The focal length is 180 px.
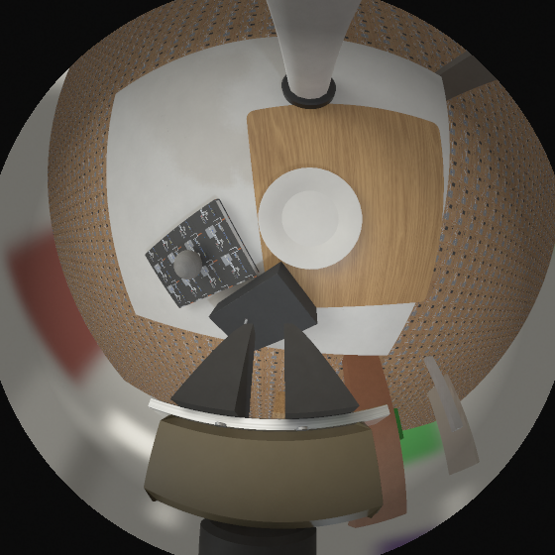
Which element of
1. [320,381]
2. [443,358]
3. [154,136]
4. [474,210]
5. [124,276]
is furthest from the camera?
[443,358]

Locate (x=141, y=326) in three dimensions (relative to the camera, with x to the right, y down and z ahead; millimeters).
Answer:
(-1732, 623, 1836)

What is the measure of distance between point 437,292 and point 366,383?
3.116 ft

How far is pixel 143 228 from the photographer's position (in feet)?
1.17

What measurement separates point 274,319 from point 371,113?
423 millimetres

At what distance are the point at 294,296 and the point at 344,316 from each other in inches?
5.93

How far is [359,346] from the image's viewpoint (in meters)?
0.42

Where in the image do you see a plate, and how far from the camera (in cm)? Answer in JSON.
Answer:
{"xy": [310, 218], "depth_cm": 29.9}

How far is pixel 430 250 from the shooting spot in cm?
28.5

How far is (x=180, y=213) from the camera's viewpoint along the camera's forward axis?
0.33 metres

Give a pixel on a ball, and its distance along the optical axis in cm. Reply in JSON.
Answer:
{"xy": [187, 265], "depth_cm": 29.9}

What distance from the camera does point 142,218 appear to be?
1.129 ft

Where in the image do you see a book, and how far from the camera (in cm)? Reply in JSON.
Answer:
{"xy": [213, 251], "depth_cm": 33.6}

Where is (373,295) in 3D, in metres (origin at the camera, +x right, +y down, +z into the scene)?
(0.202, 0.039, 0.351)

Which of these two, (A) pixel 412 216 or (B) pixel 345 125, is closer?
(B) pixel 345 125

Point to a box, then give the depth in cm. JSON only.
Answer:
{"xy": [267, 306], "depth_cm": 33.0}

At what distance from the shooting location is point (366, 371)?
1.31 metres

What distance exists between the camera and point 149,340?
1942 mm

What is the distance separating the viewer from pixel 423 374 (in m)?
1.59

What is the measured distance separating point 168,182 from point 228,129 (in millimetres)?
163

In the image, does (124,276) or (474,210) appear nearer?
(124,276)
